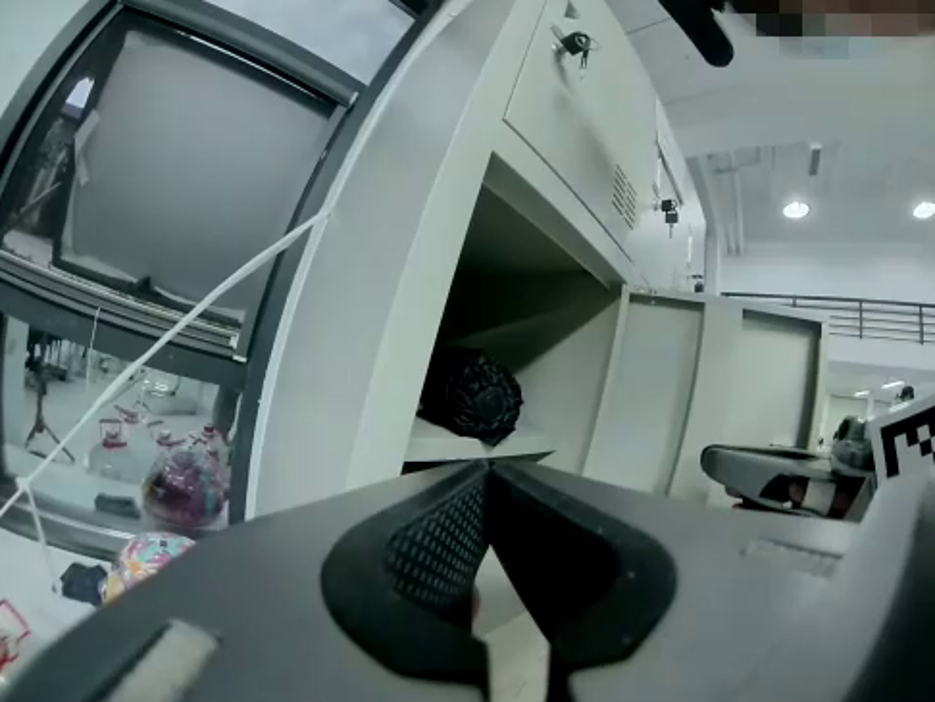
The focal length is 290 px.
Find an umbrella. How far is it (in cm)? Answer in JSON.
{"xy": [470, 399], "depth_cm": 24.0}
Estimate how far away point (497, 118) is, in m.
0.170
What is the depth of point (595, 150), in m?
0.259
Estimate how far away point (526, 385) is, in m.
0.405
